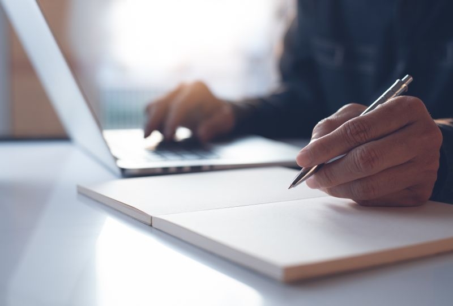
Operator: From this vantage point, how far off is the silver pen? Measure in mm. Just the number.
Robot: 528
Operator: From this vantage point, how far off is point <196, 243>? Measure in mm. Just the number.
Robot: 425
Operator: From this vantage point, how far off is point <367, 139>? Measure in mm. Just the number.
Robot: 497
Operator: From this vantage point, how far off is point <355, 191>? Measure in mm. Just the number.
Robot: 489
